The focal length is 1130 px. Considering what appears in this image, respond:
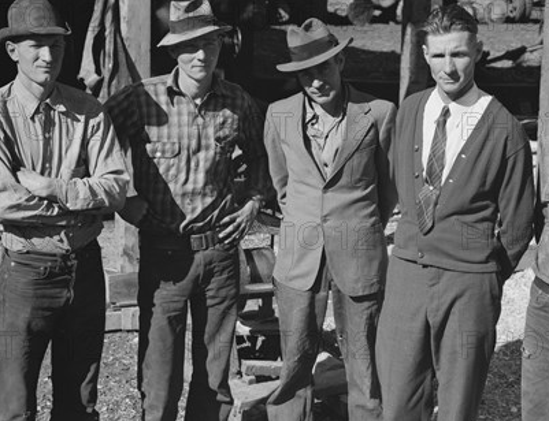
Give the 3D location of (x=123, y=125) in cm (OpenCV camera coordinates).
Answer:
(-67, -38, 505)

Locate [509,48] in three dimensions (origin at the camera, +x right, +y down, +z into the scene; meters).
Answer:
(4.27, -2.94, 20.39)

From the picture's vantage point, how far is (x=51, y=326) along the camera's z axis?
4736 mm

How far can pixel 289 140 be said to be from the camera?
5078 millimetres

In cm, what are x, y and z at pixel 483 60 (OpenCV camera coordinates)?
(303, -217, 1630)

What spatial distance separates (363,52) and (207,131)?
48.7 feet

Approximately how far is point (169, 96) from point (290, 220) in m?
0.77

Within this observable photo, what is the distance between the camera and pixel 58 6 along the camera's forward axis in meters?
11.3

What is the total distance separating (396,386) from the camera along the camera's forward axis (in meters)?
4.57

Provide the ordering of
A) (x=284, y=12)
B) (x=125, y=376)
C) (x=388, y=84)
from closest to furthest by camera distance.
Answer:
(x=125, y=376) < (x=388, y=84) < (x=284, y=12)

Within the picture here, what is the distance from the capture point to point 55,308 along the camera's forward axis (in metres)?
4.70

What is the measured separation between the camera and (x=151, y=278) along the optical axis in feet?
16.6

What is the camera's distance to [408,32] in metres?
9.13

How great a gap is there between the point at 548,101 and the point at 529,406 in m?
3.46

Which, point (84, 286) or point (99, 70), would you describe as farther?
point (99, 70)

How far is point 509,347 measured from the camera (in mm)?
7089

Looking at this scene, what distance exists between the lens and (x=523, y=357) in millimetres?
4652

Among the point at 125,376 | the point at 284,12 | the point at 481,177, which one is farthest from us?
the point at 284,12

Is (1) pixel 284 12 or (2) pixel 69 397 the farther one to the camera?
(1) pixel 284 12

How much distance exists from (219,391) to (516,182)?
66.4 inches

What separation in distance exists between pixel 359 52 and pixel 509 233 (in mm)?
15366

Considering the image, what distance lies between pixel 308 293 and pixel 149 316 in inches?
28.2
